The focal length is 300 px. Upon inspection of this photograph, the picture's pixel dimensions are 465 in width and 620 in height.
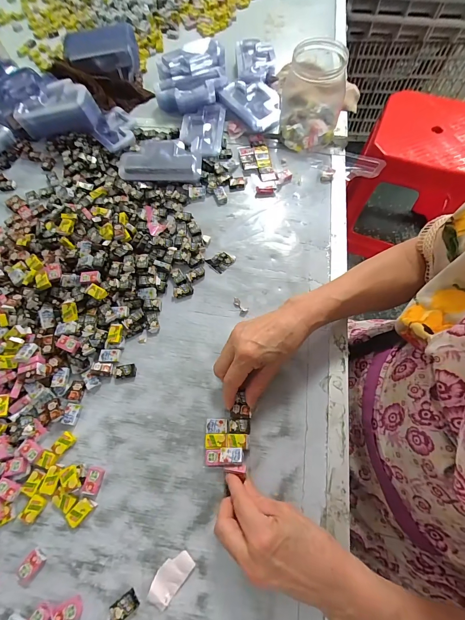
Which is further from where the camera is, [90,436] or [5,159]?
[5,159]

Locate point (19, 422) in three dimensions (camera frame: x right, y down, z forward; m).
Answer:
(-0.261, 0.138, 0.362)

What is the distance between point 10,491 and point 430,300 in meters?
0.505

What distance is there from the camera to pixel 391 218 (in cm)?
126.6

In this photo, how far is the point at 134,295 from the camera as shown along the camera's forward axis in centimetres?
43.6

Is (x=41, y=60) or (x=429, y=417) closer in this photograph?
(x=429, y=417)

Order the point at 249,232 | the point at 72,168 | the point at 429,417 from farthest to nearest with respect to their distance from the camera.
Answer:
the point at 72,168 > the point at 249,232 > the point at 429,417

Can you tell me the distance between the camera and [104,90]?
0.588 metres

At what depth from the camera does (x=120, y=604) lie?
299mm

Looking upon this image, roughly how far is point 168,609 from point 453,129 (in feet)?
3.812

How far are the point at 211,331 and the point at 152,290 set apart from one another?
10.8 centimetres

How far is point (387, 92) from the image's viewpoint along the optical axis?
4.146 ft

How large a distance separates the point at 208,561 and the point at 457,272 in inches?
15.16

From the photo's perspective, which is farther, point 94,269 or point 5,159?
point 5,159

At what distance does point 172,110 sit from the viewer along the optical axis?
0.581 m

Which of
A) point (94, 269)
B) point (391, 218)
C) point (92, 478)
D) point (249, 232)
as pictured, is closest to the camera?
point (92, 478)

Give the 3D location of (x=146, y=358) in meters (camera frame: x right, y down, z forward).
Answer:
(-0.120, 0.068, 0.410)

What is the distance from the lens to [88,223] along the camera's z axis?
18.47 inches

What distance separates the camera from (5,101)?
543mm

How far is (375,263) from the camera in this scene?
0.375 meters

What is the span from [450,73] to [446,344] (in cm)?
150.0

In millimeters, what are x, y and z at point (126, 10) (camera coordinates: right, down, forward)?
(-256, -722, 712)

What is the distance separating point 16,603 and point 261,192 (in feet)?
1.997
